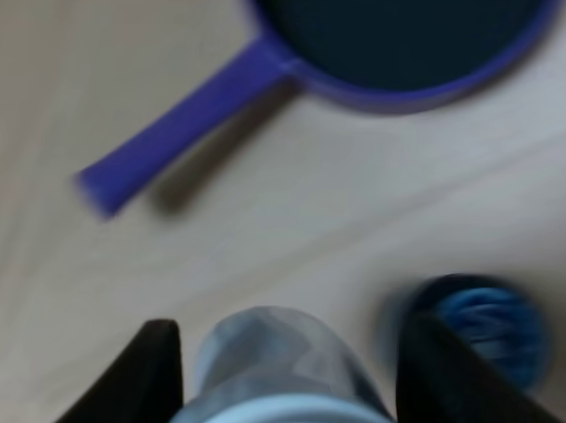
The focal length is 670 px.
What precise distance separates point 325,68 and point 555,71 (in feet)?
0.35

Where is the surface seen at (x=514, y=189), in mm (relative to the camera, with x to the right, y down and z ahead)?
(105, -10, 311)

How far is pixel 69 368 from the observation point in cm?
30.5

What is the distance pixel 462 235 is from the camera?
1.016 feet

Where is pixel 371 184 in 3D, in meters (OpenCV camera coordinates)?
(0.041, -0.012, 0.313)

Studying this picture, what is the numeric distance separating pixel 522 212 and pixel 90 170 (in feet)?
0.62

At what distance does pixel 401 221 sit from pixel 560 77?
10.0 centimetres

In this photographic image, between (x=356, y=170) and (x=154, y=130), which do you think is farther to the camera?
(x=356, y=170)

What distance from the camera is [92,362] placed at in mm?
305

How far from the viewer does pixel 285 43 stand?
1.029 ft

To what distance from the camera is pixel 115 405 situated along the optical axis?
91 millimetres

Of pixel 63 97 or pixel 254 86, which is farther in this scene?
pixel 63 97

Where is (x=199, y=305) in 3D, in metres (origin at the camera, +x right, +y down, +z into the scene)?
(-0.038, 0.043, 0.308)

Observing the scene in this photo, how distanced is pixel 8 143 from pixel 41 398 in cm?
11.9

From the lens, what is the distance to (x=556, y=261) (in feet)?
1.01

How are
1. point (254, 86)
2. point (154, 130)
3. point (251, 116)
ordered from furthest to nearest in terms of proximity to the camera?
point (251, 116)
point (254, 86)
point (154, 130)

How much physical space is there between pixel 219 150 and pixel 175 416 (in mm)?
215

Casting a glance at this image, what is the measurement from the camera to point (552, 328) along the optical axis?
0.30 metres

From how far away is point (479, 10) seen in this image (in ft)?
1.06

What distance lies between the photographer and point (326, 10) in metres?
0.33

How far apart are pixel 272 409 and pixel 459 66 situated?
0.27 m

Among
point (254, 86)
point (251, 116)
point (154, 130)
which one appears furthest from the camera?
point (251, 116)
